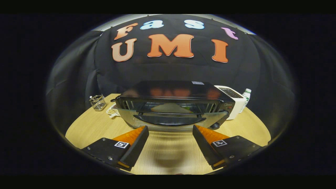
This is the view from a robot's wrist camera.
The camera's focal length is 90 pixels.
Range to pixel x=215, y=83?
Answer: 71.8 centimetres
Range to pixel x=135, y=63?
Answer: 72.4 centimetres
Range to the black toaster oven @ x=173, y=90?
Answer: 28.9 centimetres
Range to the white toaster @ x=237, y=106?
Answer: 30.6 centimetres
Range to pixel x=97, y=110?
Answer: 43.1 centimetres
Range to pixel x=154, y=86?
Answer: 33.1 centimetres
